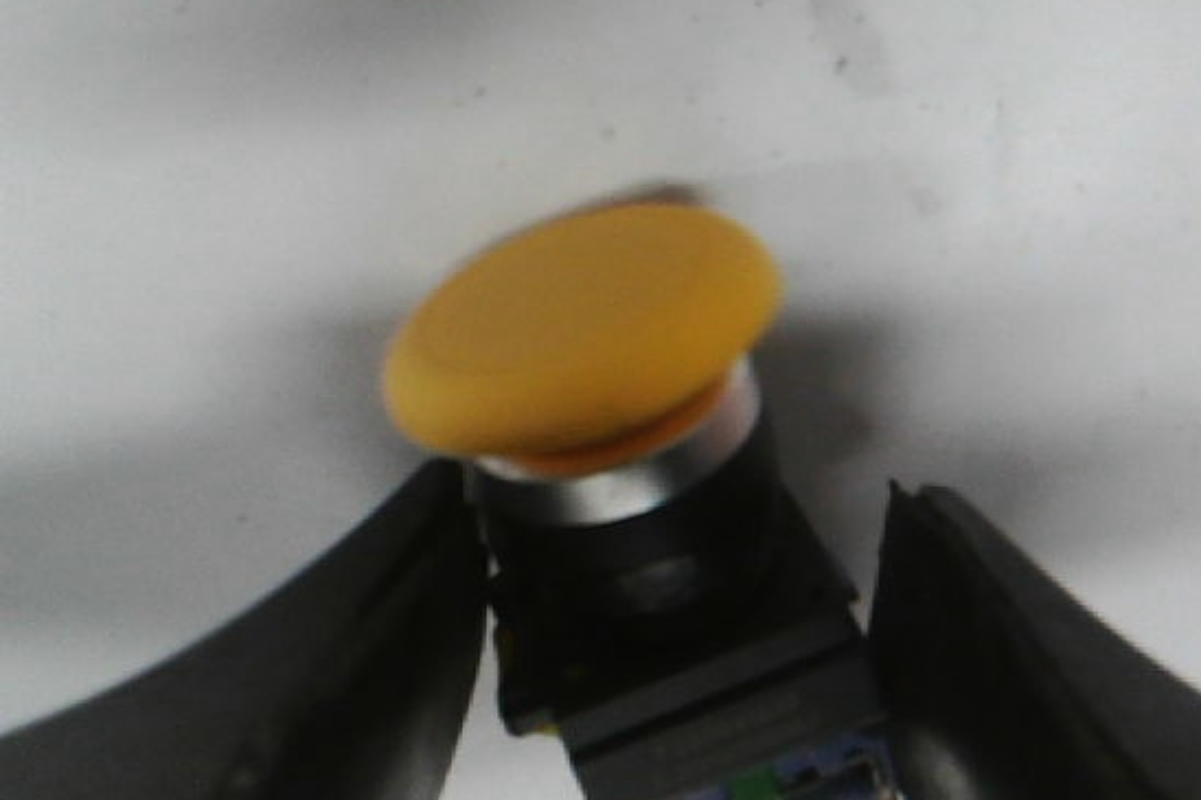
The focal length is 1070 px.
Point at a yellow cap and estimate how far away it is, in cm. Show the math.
Position in the image: (581, 325)
Edges: (407, 438), (744, 228)
Apparent size = √((744 - 407)² + (438 - 228)²) = 397 px
Real size ≈ 3.9 cm
Depth = focal length · real size / apparent size = 1070 · 3.9 / 397 = 10.5 cm
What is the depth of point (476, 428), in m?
0.098
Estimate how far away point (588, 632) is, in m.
0.108
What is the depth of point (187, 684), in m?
0.075
